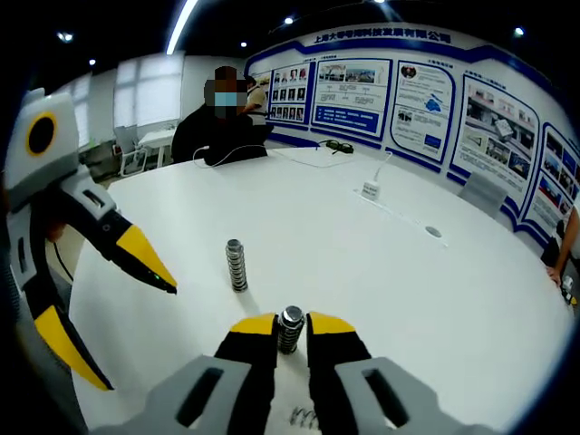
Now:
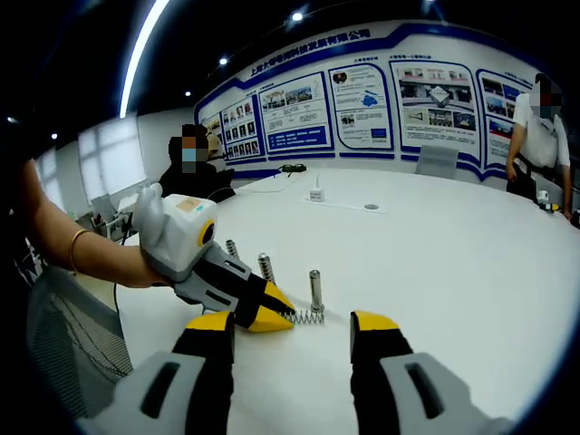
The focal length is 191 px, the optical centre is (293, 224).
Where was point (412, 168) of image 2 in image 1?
[456, 189]
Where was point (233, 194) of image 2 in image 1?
[264, 155]
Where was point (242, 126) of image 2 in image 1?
[292, 89]
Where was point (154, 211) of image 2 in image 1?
moved
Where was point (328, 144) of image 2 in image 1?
[377, 134]
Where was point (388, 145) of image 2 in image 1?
[438, 157]
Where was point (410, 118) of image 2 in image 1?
[469, 139]
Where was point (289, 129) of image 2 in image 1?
[341, 106]
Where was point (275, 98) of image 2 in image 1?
[335, 71]
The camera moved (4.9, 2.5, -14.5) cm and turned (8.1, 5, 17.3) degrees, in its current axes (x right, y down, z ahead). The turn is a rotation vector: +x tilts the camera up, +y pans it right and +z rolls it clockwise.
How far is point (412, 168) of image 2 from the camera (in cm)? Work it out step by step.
Match in image 1: (456, 189)
Lens distortion: too large to triangulate
Estimated depth: about 174.3 cm
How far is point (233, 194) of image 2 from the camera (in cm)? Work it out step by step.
Match in image 1: (264, 155)
Lens distortion: small
Without the rotation = (264, 155) rotated by (-8.1, -5, -17.3) degrees = (233, 197)
Disparity in y = 197 - 194 = 3 px, too small to triangulate
Estimated depth: about 82.6 cm
